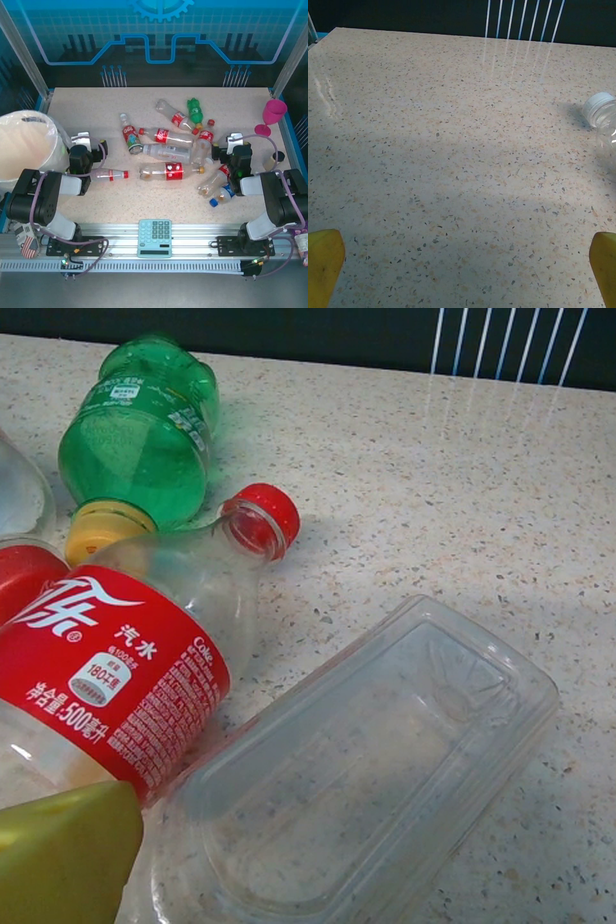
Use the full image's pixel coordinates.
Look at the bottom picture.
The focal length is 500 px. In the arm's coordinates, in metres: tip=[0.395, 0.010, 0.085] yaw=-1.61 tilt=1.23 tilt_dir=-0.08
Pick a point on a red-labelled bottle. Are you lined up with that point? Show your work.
Red-labelled bottle: pixel (103, 673)
Going straight down, the gripper lands at: (361, 914)
Gap right in the image ≈ -0.070 m
Gap up in the image ≈ 0.037 m
Image right, in the arm's axes = (cos(yaw), sin(yaw)) = (cos(-1.61), sin(-1.61)) = (-0.039, -0.999)
Image up, in the arm's axes = (-sin(yaw), cos(yaw)) = (0.999, -0.039)
Move = gap right × image right + gap up × image up = -0.070 × (-0.039, -0.999) + 0.037 × (0.999, -0.039) = (0.040, 0.068) m
New position = tip + move = (0.395, 0.010) + (0.040, 0.068) = (0.435, 0.078) m
Length of the move = √(0.040² + 0.068²) = 0.079 m
Lined up (within 0.02 m)? 0.079 ≥ 0.02, so no
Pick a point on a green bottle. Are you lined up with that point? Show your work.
Green bottle: pixel (142, 430)
Going straight down, the gripper lands at: (361, 914)
Gap right in the image ≈ -0.102 m
Gap up in the image ≈ 0.165 m
Image right, in the arm's axes = (cos(yaw), sin(yaw)) = (cos(-1.61), sin(-1.61)) = (-0.039, -0.999)
Image up, in the arm's axes = (-sin(yaw), cos(yaw)) = (0.999, -0.039)
Move = gap right × image right + gap up × image up = -0.102 × (-0.039, -0.999) + 0.165 × (0.999, -0.039) = (0.169, 0.095) m
New position = tip + move = (0.395, 0.010) + (0.169, 0.095) = (0.564, 0.105) m
Length of the move = √(0.169² + 0.095²) = 0.194 m
Lined up (within 0.02 m)? 0.194 ≥ 0.02, so no
